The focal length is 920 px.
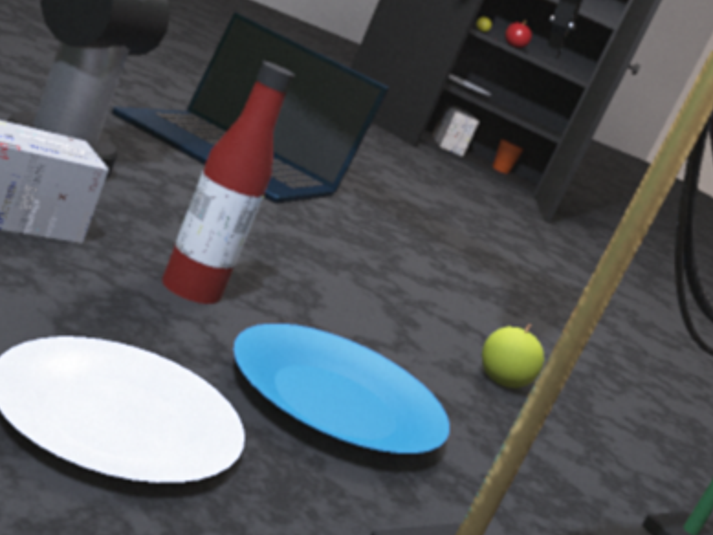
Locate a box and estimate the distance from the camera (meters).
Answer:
(19,178), 0.842 meters

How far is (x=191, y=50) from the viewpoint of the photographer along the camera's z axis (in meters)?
2.285

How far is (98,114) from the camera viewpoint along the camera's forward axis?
1.066m

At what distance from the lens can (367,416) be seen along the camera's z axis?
79.6 cm

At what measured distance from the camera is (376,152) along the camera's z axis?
80.61 inches

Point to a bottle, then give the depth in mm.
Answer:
(228, 195), 850 mm

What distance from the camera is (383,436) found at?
77.3 centimetres

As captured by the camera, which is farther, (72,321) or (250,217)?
(250,217)

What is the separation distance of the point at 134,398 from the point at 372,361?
0.271 meters

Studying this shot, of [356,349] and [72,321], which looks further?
[356,349]

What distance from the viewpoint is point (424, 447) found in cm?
74.3

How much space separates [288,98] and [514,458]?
3.425 ft

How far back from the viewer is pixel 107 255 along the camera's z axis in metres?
0.902

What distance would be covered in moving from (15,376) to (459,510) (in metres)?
0.342

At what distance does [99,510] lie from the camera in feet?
1.799

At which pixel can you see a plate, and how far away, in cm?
(116, 409), 64.8 cm

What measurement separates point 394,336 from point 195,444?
0.412 metres

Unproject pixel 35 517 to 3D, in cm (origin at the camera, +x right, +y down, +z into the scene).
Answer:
(-17.8, 13.9, 52.1)

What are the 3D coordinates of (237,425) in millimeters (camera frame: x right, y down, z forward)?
(-86, 115, 671)
